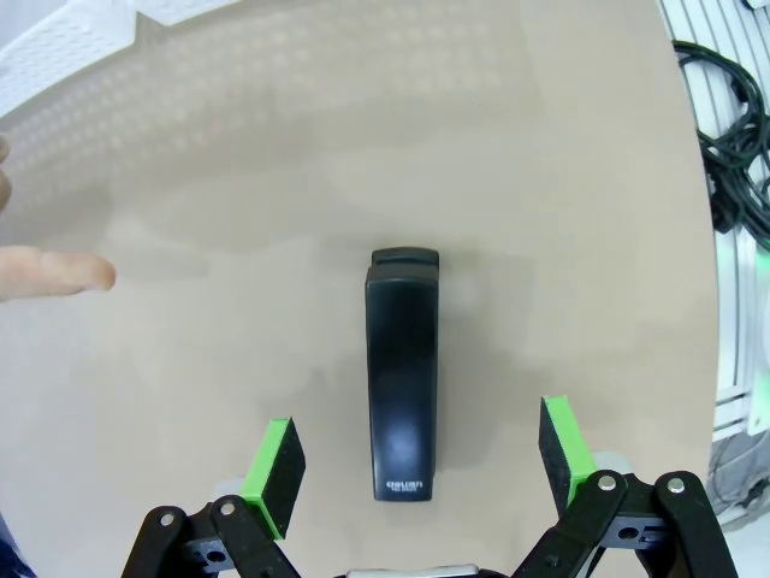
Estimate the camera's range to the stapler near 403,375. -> 17.1 centimetres
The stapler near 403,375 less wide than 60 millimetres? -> yes
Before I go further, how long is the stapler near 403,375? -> 12.0 centimetres
